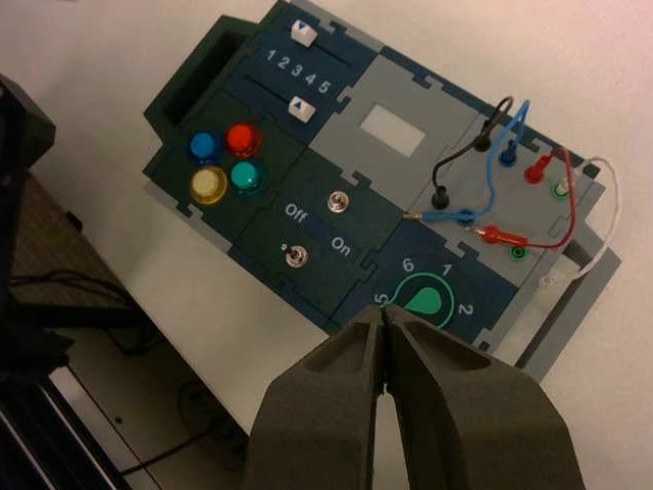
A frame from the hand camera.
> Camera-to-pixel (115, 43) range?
52.9 centimeters.
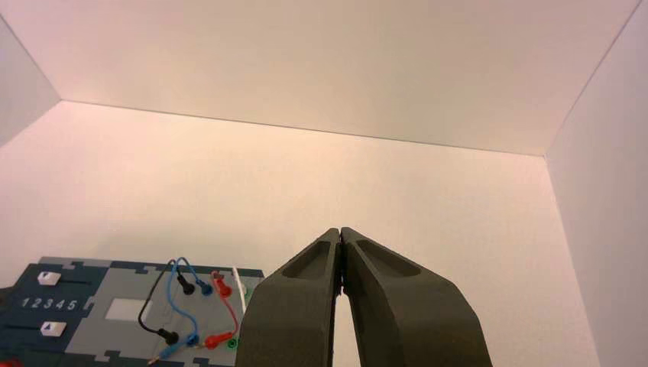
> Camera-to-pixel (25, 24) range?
67.5 centimeters.
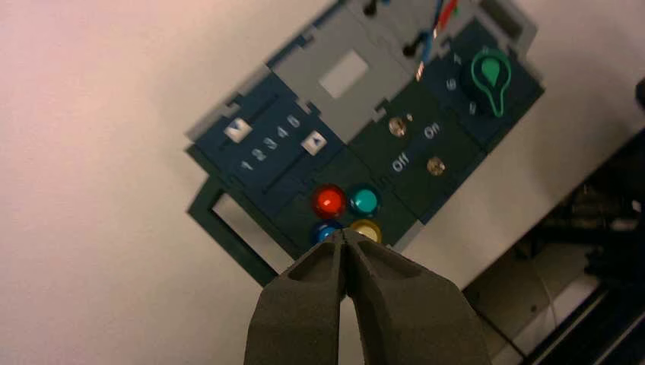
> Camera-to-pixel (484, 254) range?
41.0 centimeters.
